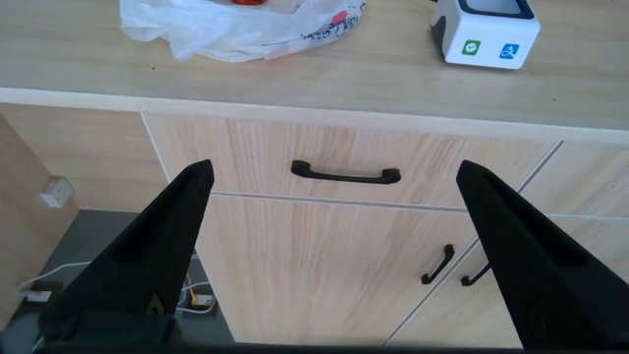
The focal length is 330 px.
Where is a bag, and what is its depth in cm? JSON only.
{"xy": [226, 30], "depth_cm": 30.8}
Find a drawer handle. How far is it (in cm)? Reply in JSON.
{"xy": [300, 168], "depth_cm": 39.1}
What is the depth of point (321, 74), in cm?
37.9
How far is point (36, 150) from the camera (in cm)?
107.7
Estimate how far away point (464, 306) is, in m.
0.72
